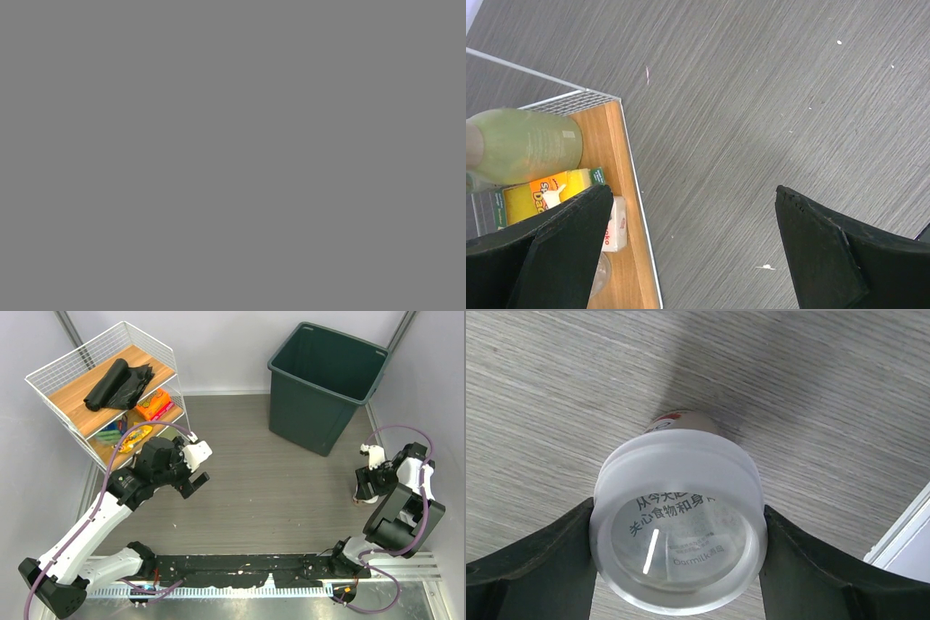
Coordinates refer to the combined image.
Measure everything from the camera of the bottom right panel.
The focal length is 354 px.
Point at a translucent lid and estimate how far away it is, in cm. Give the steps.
Pixel: (679, 520)
Endpoints: (668, 615), (691, 427)
Apparent size = sqrt((691 - 668)^2 + (615 - 427)^2) = 189 px
Actual size: about 6.9 cm
Depth = focal length * actual size / apparent size = 354 * 6.9 / 189 = 12.9 cm
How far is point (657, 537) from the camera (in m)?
0.128
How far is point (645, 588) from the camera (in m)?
0.129
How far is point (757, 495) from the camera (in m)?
0.122
